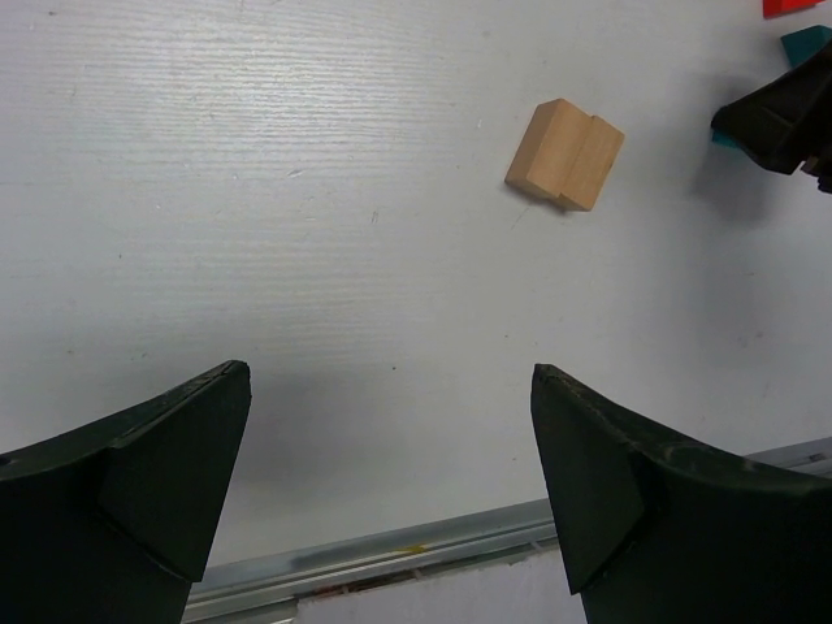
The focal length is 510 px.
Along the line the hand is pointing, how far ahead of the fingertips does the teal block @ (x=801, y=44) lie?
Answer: 28.7 cm
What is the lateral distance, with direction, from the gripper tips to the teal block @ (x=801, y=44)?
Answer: right 27.6 cm
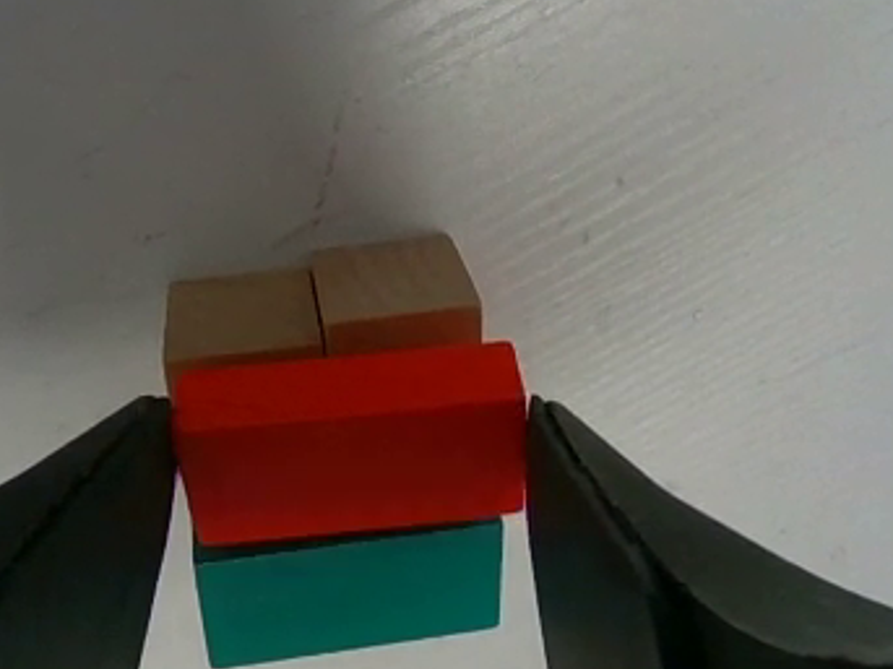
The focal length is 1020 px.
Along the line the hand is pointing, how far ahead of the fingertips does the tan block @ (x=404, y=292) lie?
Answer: 2.2 cm
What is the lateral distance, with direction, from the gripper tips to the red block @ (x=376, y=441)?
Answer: right 0.4 cm
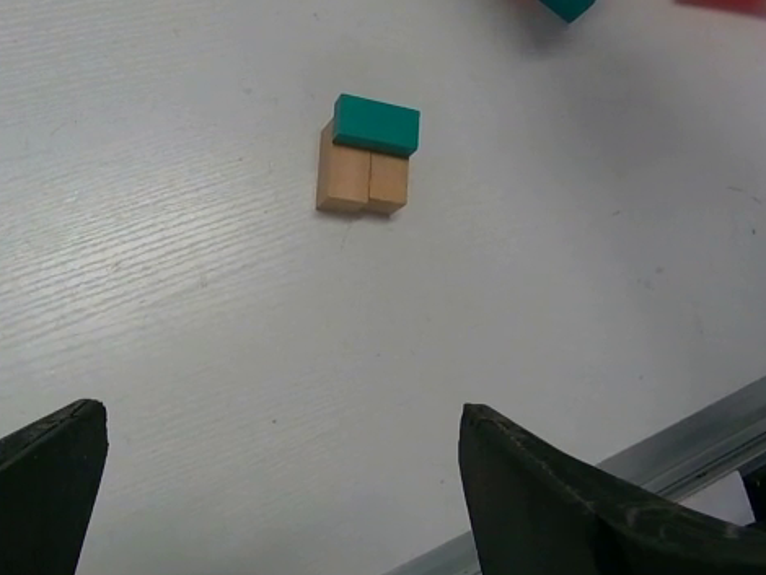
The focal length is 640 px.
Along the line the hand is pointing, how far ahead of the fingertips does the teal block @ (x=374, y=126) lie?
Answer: 25.1 cm
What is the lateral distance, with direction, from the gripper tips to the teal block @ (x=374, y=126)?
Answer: right 4.5 cm
